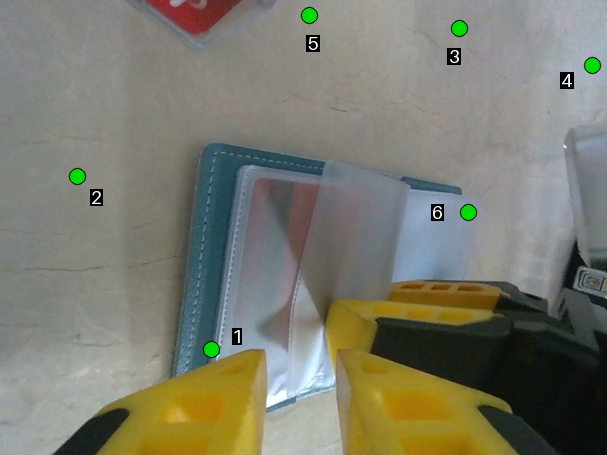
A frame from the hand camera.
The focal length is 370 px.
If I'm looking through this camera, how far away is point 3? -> 7.4 inches
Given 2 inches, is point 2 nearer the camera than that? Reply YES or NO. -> NO
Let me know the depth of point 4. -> 12.9 inches
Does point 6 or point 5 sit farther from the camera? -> Point 6
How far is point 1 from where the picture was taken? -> 4.8 inches
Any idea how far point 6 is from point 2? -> 7.9 inches
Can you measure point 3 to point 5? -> 4.0 inches
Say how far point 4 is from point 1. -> 15.8 inches
